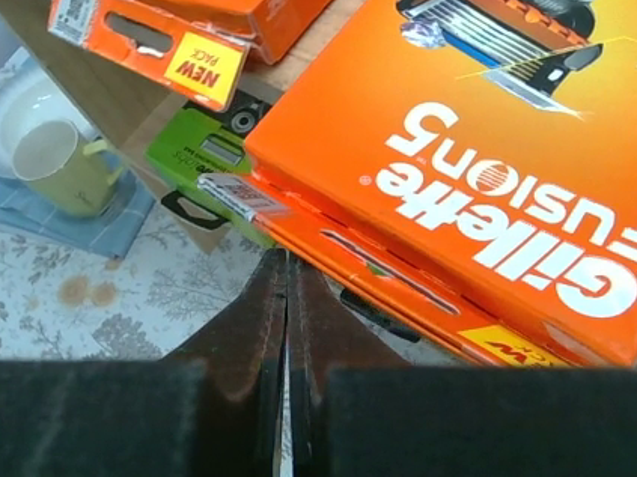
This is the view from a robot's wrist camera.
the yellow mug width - 3.1 in
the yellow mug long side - 4.6 in
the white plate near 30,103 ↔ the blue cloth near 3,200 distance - 6.0 in
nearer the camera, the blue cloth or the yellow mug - the yellow mug
